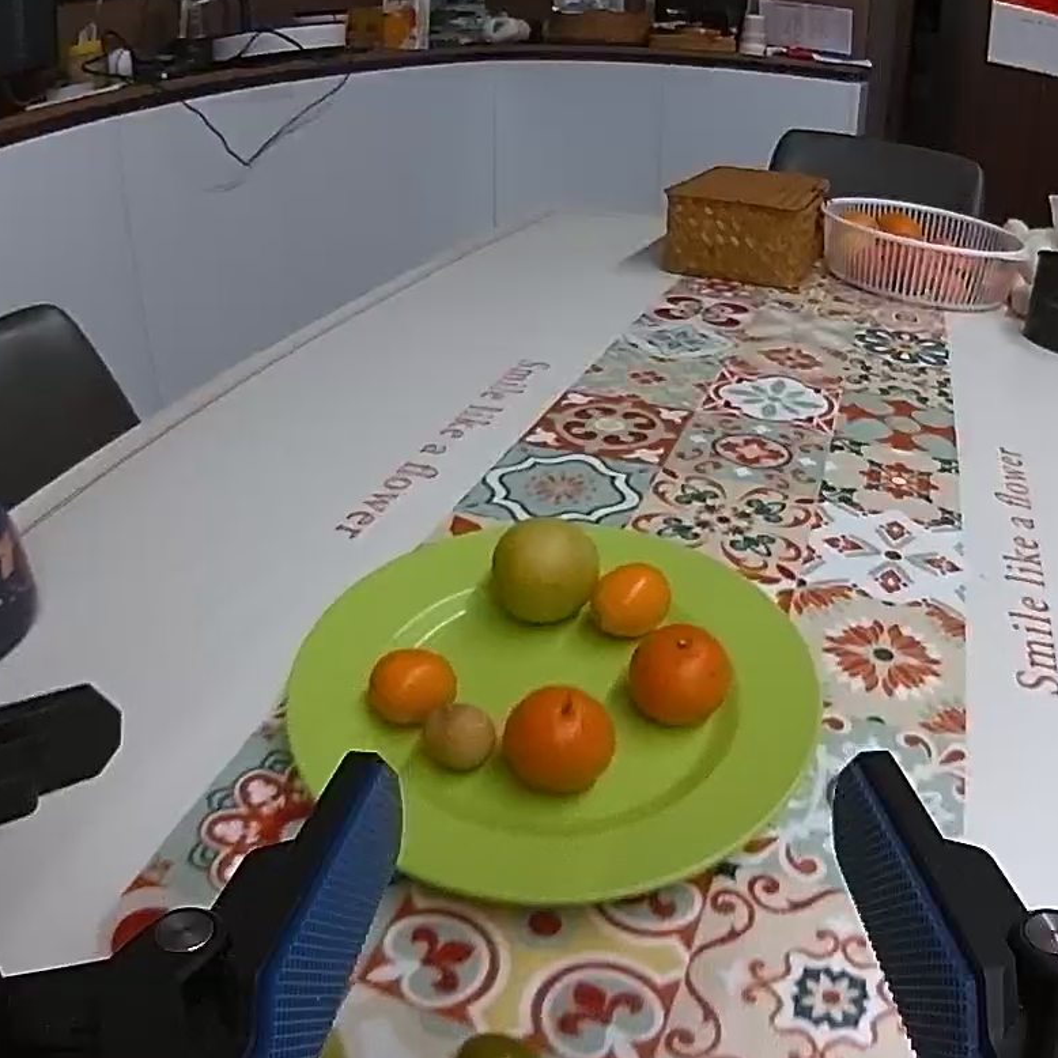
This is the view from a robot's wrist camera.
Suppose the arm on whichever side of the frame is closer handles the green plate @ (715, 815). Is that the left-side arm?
no
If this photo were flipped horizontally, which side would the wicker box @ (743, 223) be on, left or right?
left
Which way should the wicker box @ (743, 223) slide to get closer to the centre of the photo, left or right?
left
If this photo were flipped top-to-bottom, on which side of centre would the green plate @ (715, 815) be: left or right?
right
